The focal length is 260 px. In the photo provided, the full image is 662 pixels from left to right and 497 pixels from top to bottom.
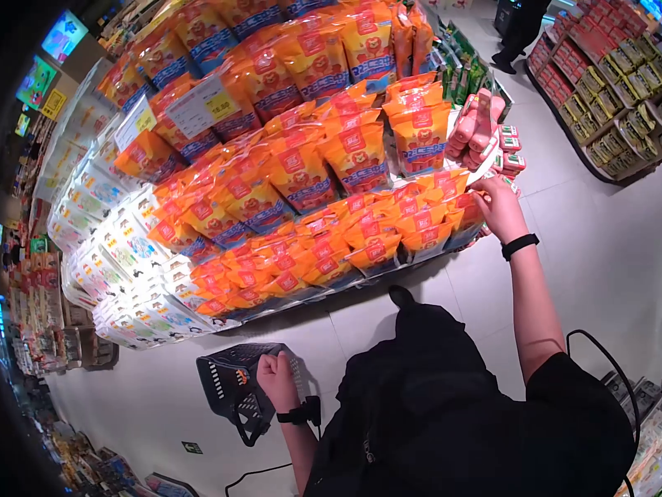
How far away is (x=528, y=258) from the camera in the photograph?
36.4cm

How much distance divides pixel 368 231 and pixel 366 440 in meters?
0.466

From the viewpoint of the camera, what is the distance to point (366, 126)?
46.9 cm

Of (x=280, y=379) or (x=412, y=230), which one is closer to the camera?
(x=280, y=379)

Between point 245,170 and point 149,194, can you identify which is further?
point 149,194

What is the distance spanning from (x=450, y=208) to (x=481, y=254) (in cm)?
124.0

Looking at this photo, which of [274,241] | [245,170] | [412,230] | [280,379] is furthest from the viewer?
[274,241]

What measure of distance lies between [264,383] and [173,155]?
57.4cm

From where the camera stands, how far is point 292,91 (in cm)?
47.9

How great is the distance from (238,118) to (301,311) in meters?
1.427

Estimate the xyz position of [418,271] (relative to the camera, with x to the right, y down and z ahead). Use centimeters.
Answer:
(54.4, 14.5, 152.1)

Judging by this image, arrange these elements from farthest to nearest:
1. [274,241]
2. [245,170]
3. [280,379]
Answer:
[274,241] → [245,170] → [280,379]

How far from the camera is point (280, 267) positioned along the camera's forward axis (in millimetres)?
658

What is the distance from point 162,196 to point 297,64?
1.584 feet

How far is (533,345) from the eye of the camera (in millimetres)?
323

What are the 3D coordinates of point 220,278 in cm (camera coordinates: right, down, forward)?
(-31.5, 8.2, 67.1)

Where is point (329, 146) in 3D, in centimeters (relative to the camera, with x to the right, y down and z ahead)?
(-0.7, -20.7, 49.5)

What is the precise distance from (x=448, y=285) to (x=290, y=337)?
113.4 centimetres

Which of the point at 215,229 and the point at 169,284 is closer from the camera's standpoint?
the point at 215,229

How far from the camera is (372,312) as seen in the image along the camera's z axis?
158.9cm

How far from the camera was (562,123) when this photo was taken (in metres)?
1.515

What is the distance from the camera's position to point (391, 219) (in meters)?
0.589

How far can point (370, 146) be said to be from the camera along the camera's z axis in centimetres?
49.9
